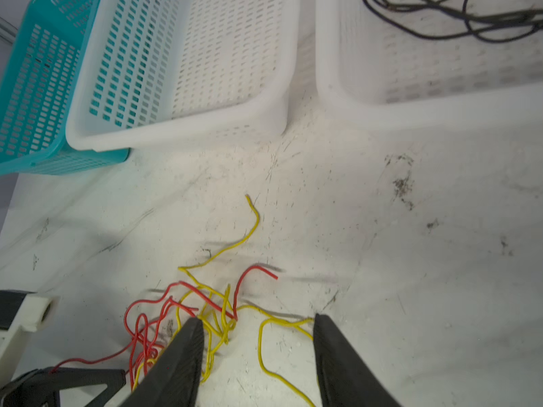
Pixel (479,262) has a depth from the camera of 181 mm.
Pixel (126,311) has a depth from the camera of 282 mm.
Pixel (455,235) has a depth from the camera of 189 mm.
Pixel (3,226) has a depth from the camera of 460 mm.
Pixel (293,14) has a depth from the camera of 156 mm.
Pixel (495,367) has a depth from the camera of 166 mm.
